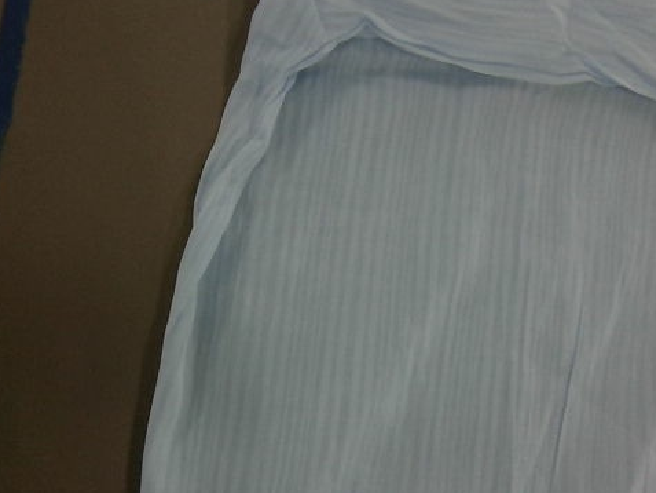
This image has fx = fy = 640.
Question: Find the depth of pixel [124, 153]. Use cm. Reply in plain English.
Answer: Pixel [124, 153] sits 23.9 centimetres from the camera.

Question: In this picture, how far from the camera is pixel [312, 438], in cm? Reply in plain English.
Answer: Measured from the camera, pixel [312, 438] is 23.3 centimetres away.

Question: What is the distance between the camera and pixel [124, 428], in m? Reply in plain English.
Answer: The estimated depth of pixel [124, 428] from the camera is 0.220 metres.

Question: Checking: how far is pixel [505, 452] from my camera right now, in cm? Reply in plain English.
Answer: The estimated depth of pixel [505, 452] from the camera is 25.0 centimetres.

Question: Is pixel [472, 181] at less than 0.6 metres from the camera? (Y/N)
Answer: Y

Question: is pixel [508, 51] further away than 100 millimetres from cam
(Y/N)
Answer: Y

